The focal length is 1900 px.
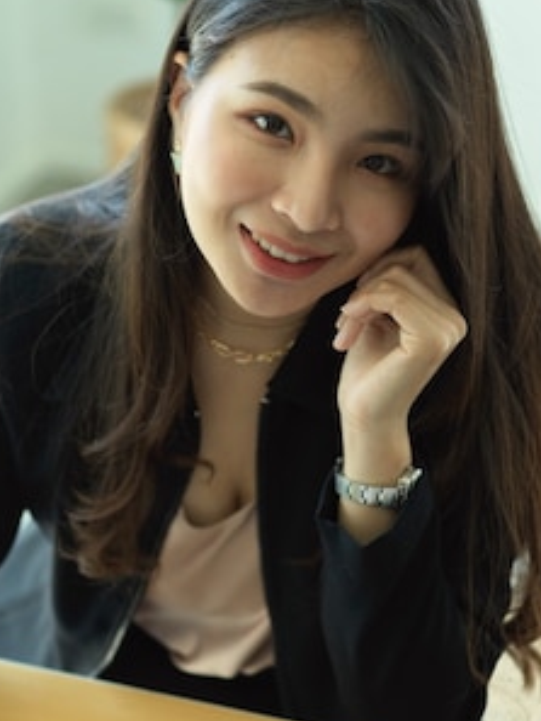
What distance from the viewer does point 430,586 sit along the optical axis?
1.41 meters

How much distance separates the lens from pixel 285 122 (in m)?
1.35

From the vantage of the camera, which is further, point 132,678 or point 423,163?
point 132,678

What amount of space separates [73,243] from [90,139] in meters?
2.40

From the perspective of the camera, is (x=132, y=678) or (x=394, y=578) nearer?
(x=394, y=578)

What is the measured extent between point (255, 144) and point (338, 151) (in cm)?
6

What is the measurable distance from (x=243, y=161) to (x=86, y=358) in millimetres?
255

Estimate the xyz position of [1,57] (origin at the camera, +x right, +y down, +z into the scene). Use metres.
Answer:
(-0.53, -0.60, 3.77)

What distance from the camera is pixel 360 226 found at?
4.50 ft

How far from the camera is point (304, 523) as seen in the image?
60.8 inches

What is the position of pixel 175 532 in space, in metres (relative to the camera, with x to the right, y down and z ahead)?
(-0.08, 0.15, 1.60)

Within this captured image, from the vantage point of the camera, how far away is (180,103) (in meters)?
1.44

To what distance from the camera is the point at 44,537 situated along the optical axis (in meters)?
1.65

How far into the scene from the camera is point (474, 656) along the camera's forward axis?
1.47 m

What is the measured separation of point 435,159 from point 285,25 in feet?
0.46

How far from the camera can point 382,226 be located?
138 centimetres

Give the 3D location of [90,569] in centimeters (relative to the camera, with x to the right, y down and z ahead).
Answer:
(-15, 17, 156)

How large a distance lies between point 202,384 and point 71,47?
2361 mm

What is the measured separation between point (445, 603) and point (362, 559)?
83 mm

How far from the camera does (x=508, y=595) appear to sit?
1.49 meters

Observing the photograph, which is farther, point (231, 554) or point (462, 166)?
point (231, 554)
